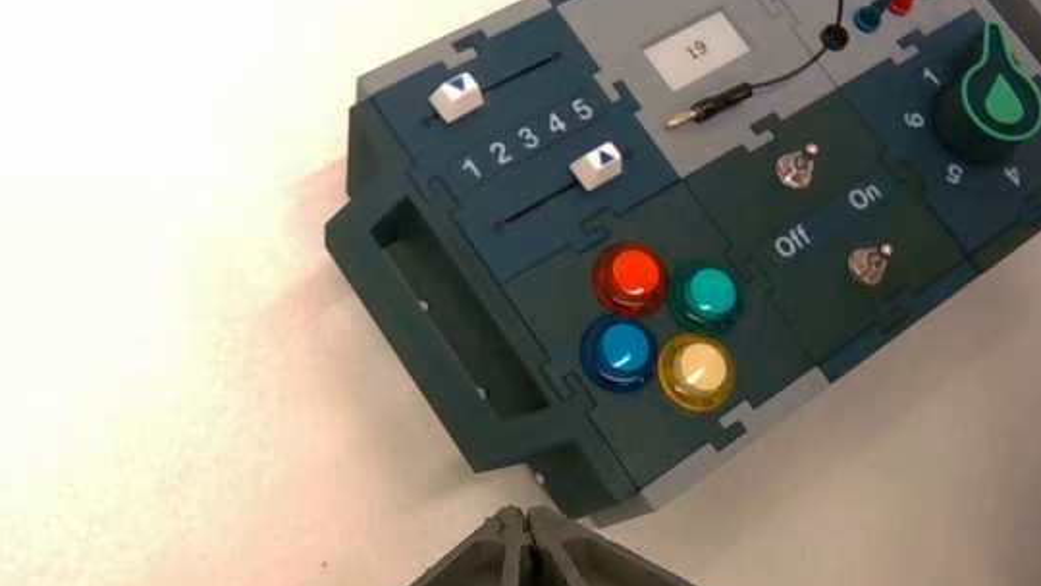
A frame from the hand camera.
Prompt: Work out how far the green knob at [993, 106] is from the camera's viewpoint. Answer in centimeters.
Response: 37.9 cm

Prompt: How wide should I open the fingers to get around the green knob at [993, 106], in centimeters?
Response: 4.7 cm

